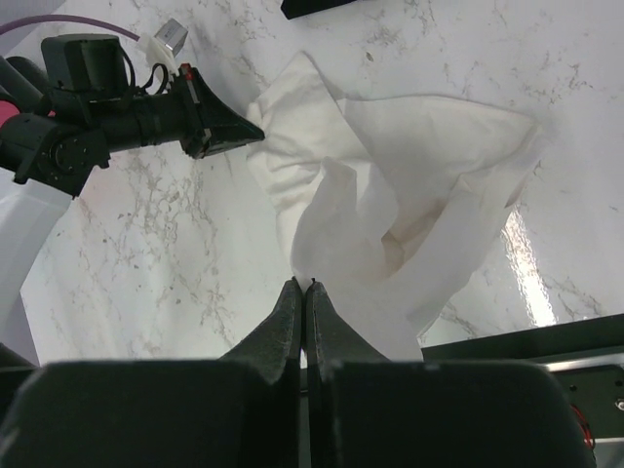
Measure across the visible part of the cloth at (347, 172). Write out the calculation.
Physical size ~ 35.5 cm
Endpoints: (248, 114), (485, 253)
Apparent size = sqrt((485 - 248)**2 + (253 - 114)**2) = 275 px
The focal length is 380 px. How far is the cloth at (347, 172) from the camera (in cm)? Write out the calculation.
Depth = focal length * physical size / apparent size = 380 * 35.5 / 275 = 49.1 cm
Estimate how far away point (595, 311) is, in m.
0.39
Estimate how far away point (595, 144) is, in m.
0.38
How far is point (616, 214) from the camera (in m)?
0.38
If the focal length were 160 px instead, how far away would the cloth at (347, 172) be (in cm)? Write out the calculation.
Depth = focal length * physical size / apparent size = 160 * 35.5 / 275 = 20.7 cm
